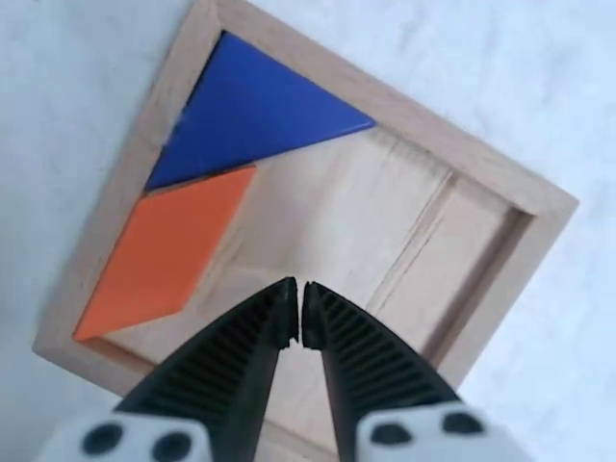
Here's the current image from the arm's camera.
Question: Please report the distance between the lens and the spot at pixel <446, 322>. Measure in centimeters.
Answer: 14.5

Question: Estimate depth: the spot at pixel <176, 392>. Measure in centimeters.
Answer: 8.5

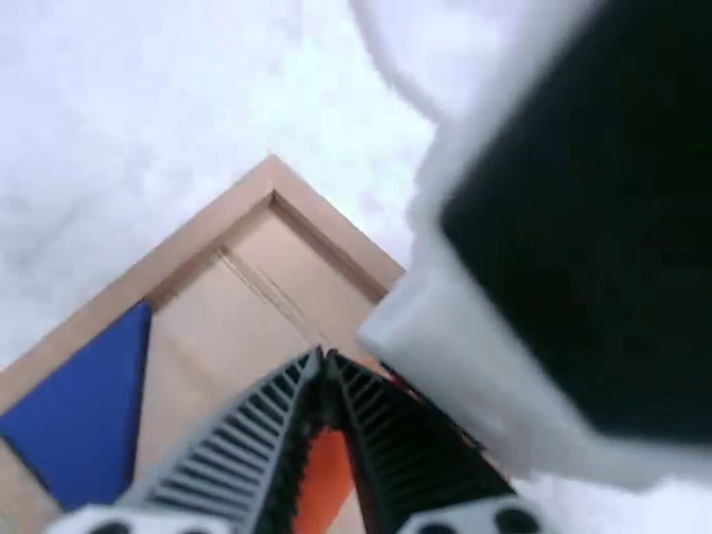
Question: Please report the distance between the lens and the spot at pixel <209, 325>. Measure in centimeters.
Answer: 15.7

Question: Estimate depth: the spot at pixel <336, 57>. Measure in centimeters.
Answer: 19.0

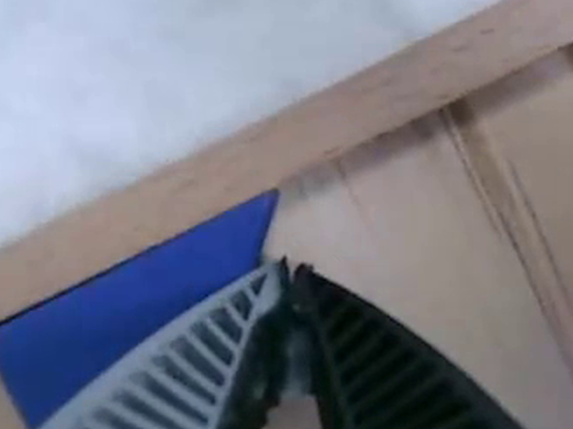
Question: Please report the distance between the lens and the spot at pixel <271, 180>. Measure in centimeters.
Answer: 13.0

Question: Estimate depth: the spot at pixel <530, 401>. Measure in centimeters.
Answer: 13.8

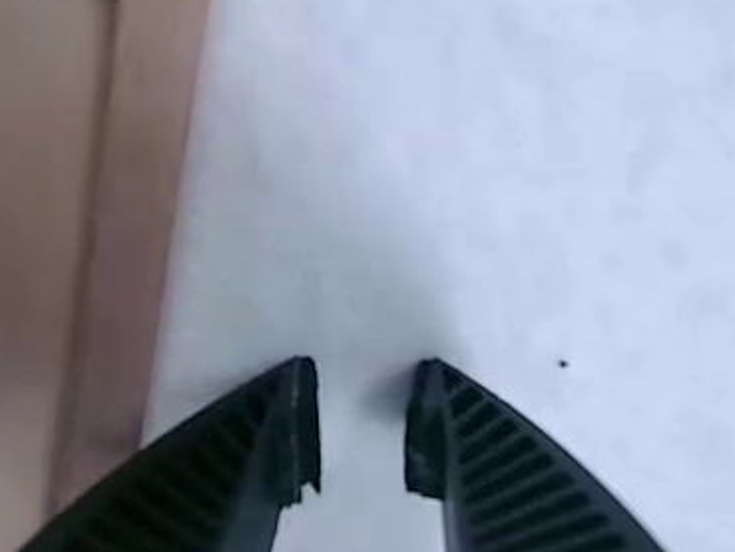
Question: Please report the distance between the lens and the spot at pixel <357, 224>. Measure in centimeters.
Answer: 13.1

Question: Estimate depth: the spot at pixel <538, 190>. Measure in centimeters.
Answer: 12.9

